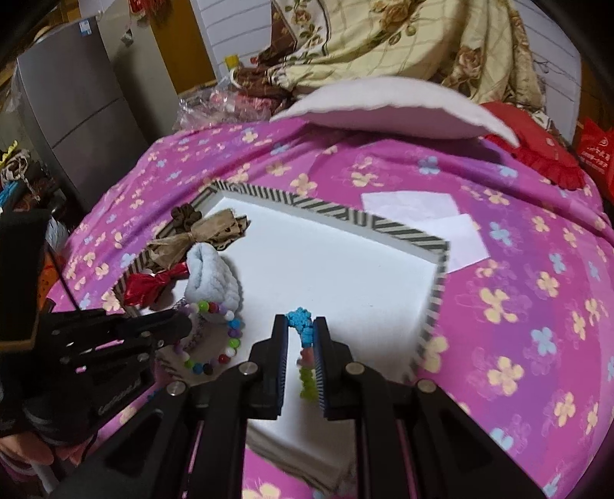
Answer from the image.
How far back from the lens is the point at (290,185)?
33.7 cm.
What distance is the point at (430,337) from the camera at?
14.1 cm.
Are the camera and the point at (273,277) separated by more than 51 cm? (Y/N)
N.
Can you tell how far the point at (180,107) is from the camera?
62.7 cm.
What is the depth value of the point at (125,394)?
7.8 cm.
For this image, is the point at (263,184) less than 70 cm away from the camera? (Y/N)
Y.
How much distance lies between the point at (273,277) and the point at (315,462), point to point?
18.3 cm.
